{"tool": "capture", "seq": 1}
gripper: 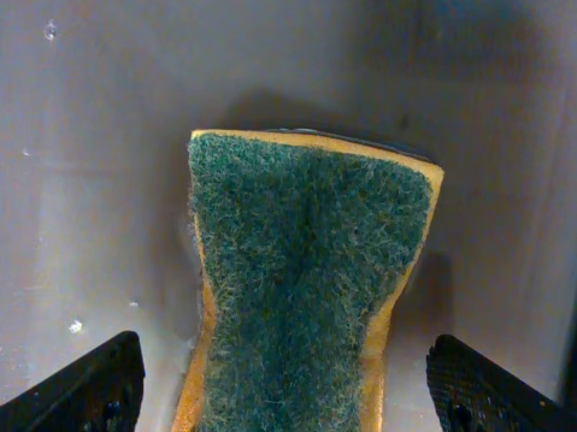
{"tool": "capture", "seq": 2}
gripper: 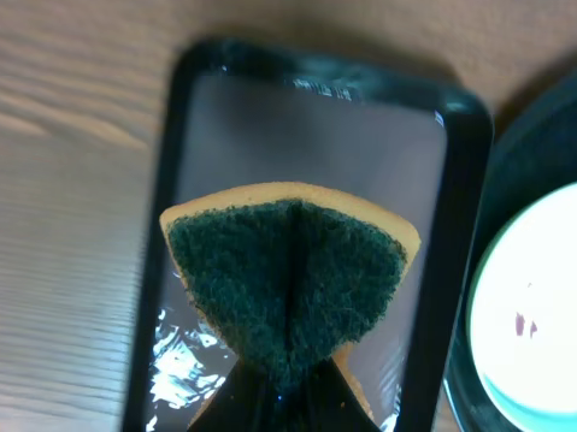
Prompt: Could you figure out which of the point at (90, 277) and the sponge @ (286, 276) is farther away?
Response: Checking the point at (90, 277) against the sponge @ (286, 276), the farther from the camera turns out to be the point at (90, 277).

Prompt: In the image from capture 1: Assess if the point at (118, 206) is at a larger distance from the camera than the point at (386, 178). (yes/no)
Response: yes

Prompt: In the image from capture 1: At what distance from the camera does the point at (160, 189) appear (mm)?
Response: The z-distance from the camera to the point at (160, 189) is 108 millimeters.

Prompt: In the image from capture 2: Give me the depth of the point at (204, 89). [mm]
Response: The point at (204, 89) is at a depth of 245 millimeters.

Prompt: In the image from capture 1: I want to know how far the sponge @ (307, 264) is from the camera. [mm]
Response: The camera is separated from the sponge @ (307, 264) by 85 millimeters.

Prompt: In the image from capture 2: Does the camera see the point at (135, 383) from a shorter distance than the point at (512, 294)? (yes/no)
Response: yes

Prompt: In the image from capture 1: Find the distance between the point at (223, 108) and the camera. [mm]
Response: The point at (223, 108) sits 104 millimeters from the camera.

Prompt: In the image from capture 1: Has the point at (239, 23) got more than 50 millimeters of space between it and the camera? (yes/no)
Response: yes

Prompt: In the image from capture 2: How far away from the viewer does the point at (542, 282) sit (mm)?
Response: The range from the camera to the point at (542, 282) is 283 millimeters.

